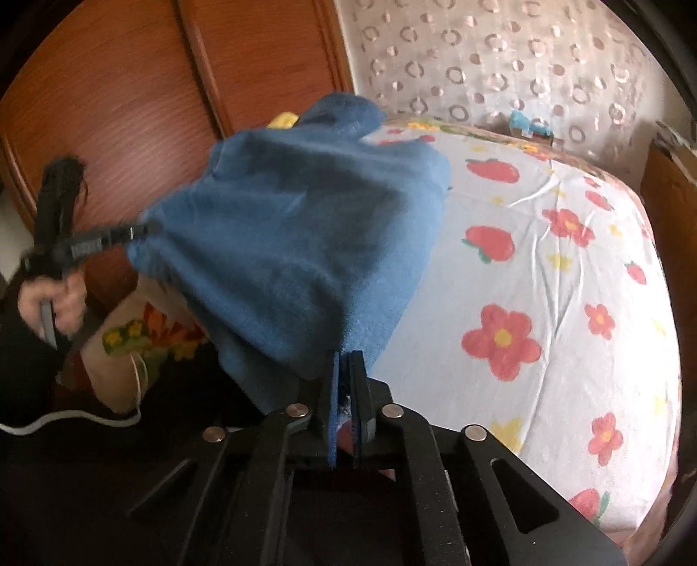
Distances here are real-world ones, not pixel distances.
Straight-line distance, the point at (350, 94) to the point at (183, 96): 60.8cm.
In camera coordinates, the point at (306, 69) has a depth of 90.0cm.
The actual distance between the point at (266, 385) and the point at (306, 69) is close to 128.7cm.
Relative to the point at (461, 248), the point at (350, 94) is further back by 25.0cm.
In this photo, of the point at (266, 385) and the point at (426, 147), the more distant one is the point at (426, 147).
In camera coordinates, the point at (529, 254) has a depth of 18.9cm.
